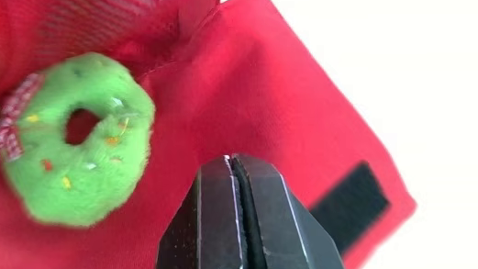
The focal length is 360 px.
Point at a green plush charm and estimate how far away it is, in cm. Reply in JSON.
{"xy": [68, 184], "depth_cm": 11.9}
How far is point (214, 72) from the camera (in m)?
0.157
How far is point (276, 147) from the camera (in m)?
0.129
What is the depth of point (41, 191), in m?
0.119
